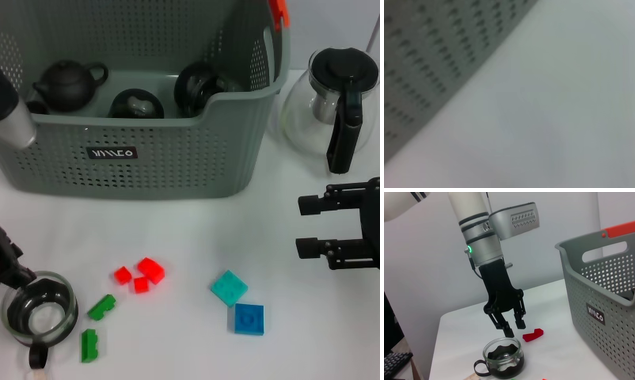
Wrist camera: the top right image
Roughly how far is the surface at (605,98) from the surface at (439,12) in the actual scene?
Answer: around 5 in
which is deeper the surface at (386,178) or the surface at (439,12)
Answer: the surface at (386,178)
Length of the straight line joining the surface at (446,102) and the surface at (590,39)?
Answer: around 4 in
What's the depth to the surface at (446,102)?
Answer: around 9 in
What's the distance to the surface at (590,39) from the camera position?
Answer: around 10 in
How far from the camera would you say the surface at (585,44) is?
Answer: around 10 in
